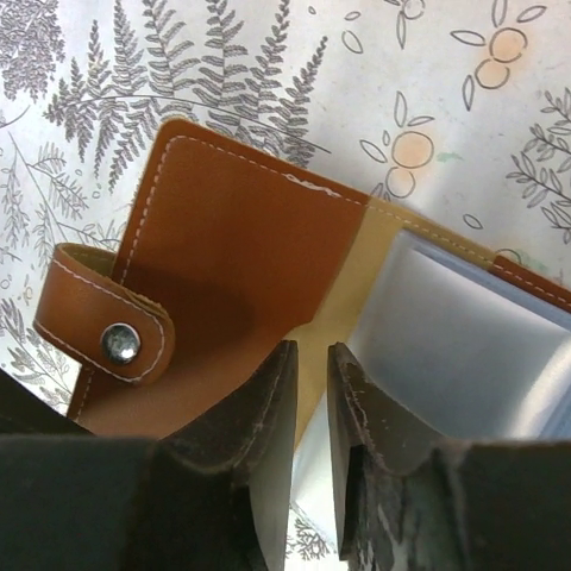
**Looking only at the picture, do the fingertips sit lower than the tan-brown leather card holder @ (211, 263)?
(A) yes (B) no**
(A) yes

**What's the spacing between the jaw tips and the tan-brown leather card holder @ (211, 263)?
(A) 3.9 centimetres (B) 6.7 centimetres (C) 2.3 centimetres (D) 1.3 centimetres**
(A) 3.9 centimetres

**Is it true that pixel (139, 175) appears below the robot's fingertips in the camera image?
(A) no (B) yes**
(A) no

